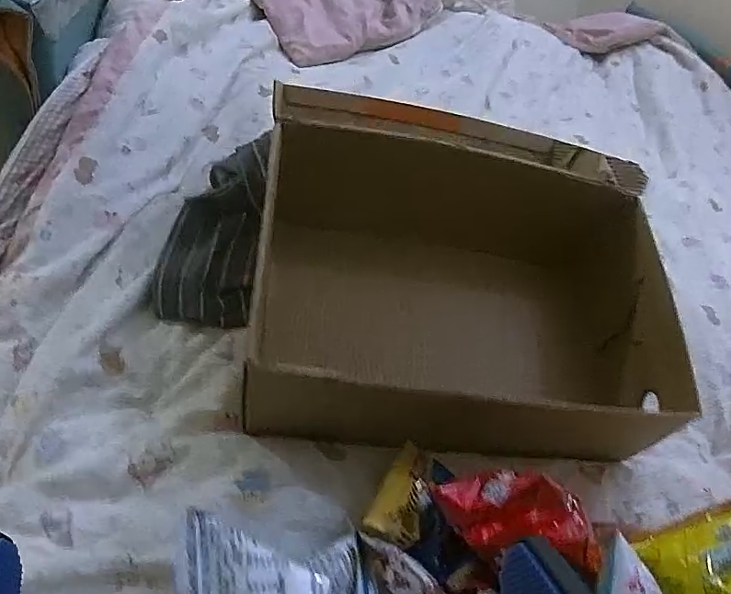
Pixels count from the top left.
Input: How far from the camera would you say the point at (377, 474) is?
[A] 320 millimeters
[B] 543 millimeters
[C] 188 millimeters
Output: [A] 320 millimeters
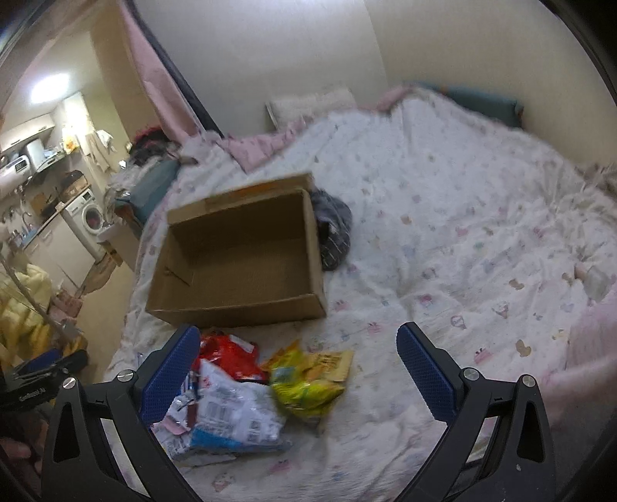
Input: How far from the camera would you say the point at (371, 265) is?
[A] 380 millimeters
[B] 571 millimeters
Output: [A] 380 millimeters
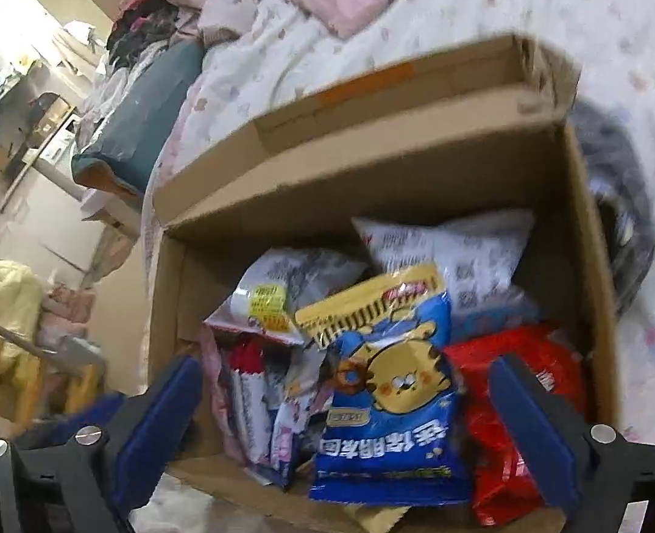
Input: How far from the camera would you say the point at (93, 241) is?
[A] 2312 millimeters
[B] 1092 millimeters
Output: [A] 2312 millimeters
